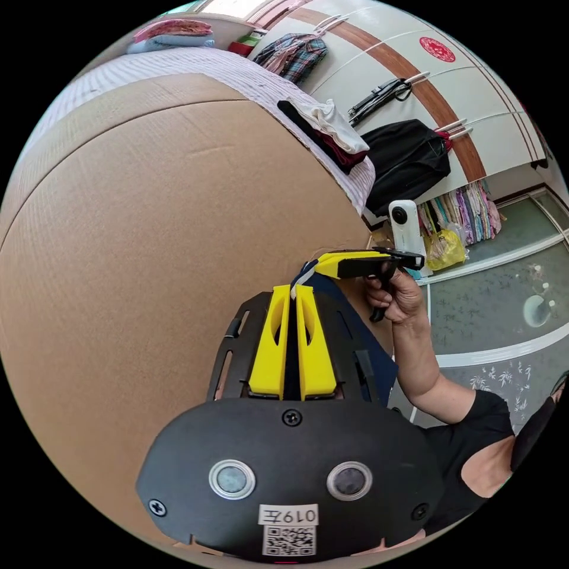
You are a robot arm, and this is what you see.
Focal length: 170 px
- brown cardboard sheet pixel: (148, 237)
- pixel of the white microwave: no white microwave in this image
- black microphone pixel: black microphone not found
